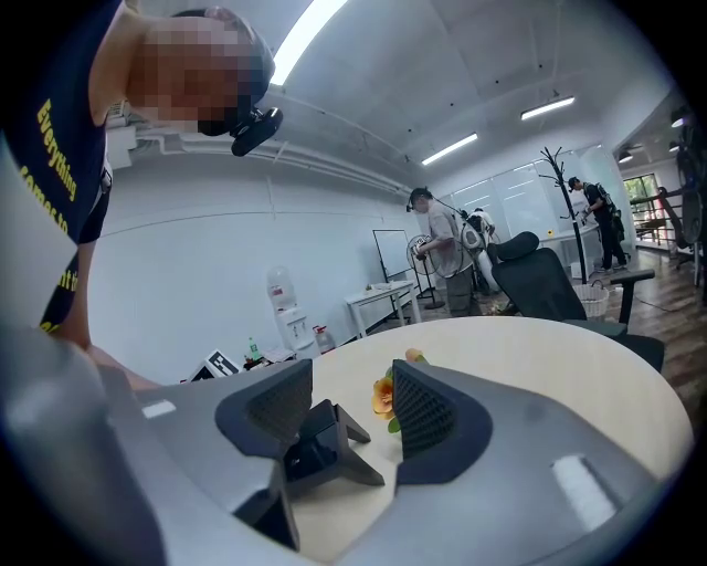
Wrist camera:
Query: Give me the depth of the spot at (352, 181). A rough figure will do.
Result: 3.2 m
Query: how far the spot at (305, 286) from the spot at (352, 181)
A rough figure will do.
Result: 2.5 m
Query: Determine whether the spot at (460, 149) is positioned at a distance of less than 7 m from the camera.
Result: yes
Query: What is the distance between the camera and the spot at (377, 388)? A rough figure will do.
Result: 0.2 m
